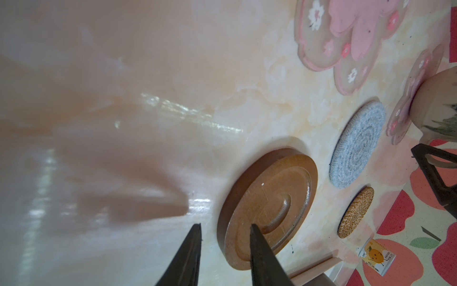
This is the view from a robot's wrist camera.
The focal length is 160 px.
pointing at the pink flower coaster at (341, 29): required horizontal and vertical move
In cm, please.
9 right, 10 up

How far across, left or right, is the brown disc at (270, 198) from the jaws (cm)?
4 right

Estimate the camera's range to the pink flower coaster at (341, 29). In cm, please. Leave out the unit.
12

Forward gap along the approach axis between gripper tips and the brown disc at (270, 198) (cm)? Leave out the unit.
4

